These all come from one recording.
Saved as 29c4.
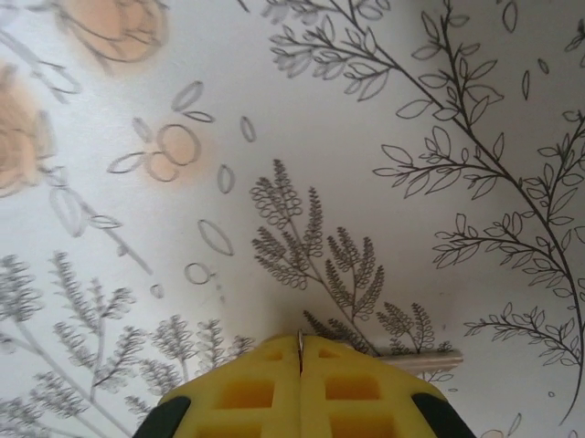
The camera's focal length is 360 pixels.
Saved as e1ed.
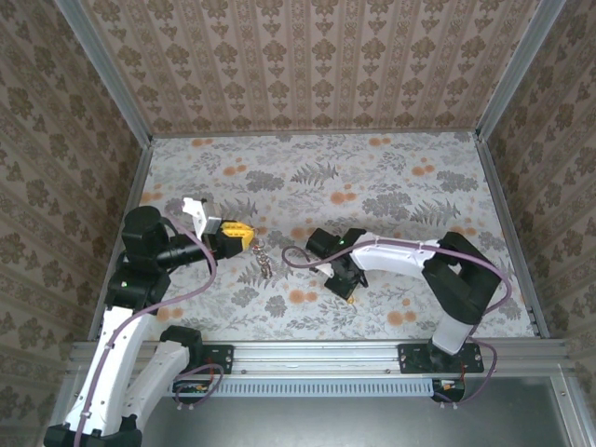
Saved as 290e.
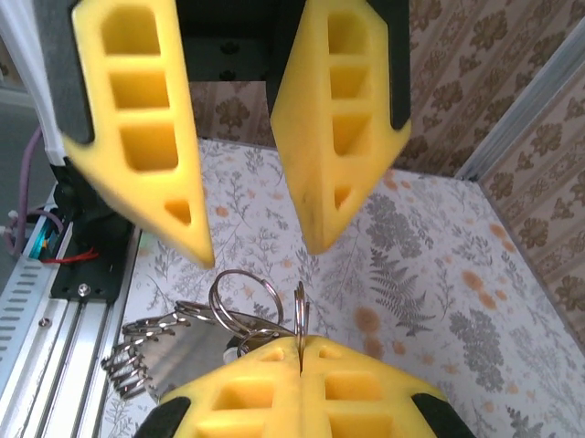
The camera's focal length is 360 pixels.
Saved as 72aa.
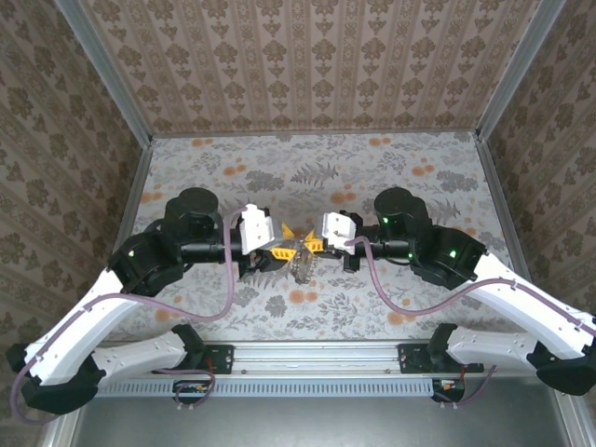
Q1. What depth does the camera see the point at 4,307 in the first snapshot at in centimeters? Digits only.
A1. 9.0

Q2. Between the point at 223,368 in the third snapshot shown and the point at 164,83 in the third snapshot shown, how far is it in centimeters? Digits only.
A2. 6.2

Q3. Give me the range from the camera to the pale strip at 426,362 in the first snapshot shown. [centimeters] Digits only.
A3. 10.5

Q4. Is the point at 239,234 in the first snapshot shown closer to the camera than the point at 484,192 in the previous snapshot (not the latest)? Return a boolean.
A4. True

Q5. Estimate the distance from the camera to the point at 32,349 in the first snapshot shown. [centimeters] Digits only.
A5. 9.6

